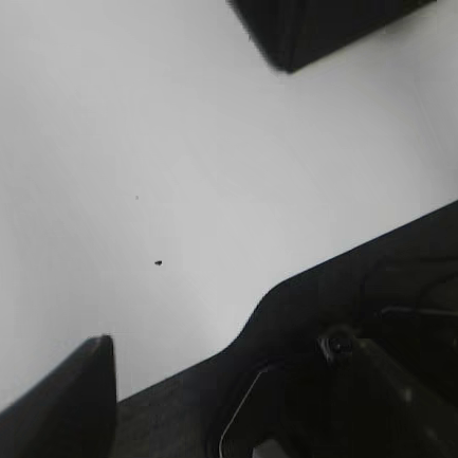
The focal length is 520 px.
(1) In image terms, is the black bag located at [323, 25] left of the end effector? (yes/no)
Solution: No.
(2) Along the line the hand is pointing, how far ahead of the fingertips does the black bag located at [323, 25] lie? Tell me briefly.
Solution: Approx. 11.3 inches.
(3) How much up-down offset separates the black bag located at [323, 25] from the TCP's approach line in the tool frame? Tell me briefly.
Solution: Go 3.3 inches up.
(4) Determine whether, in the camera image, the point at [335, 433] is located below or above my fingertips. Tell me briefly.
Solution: In the camera image, the point at [335, 433] is below the fingertips.
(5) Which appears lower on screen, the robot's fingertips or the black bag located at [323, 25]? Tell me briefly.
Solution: The robot's fingertips are lower in the photo.
